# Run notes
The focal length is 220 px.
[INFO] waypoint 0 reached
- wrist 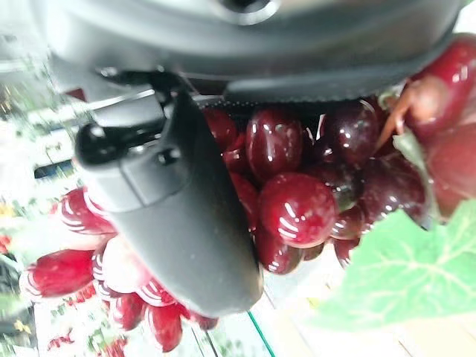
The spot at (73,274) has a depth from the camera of 9.5 centimetres.
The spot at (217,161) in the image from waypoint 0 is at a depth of 6.8 centimetres.
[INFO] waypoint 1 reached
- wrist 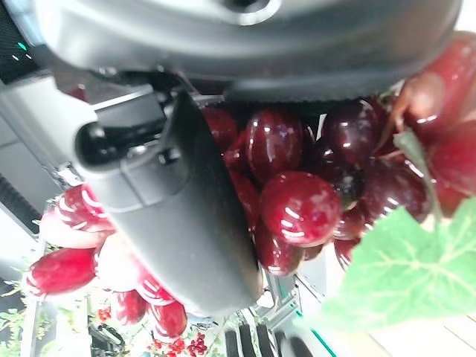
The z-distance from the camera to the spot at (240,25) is 4.1 centimetres.
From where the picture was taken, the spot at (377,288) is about 7.6 centimetres away.
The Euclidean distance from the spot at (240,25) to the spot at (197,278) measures 7.3 centimetres.
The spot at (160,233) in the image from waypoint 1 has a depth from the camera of 6.3 centimetres.
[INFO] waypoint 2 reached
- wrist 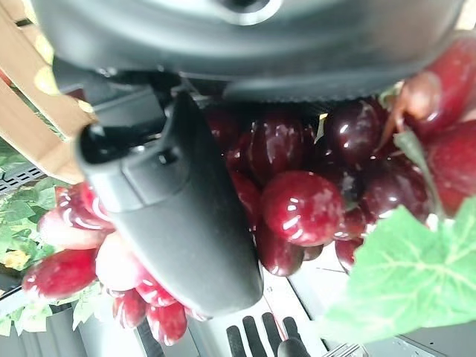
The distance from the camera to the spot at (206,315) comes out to 9.2 centimetres.
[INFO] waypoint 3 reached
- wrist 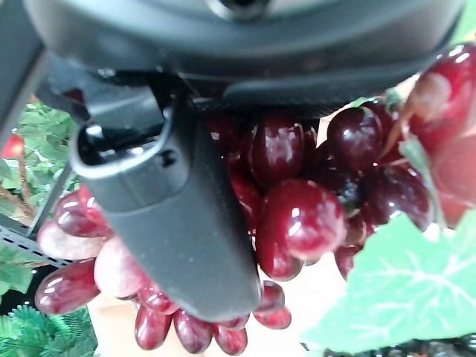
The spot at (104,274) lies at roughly 9.1 centimetres from the camera.
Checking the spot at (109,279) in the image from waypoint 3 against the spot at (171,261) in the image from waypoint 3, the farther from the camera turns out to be the spot at (109,279) in the image from waypoint 3.
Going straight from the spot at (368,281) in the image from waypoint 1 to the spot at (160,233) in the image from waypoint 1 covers 7.2 centimetres.
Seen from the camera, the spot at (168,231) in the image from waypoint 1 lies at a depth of 6.3 centimetres.
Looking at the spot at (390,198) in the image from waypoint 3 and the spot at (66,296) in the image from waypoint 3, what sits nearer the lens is the spot at (390,198) in the image from waypoint 3.
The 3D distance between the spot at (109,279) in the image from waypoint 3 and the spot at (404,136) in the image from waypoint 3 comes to 12.6 centimetres.
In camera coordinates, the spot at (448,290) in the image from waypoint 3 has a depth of 8.0 centimetres.
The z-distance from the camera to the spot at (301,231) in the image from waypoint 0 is 7.1 centimetres.
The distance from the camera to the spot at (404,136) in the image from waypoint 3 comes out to 7.9 centimetres.
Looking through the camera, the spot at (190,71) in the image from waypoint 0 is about 5.3 centimetres away.
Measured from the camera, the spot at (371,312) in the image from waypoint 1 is 7.6 centimetres away.
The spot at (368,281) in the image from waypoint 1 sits 7.7 centimetres from the camera.
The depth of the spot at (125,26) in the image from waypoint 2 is 4.1 centimetres.
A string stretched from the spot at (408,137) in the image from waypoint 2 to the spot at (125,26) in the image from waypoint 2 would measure 8.6 centimetres.
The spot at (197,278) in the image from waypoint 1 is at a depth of 7.7 centimetres.
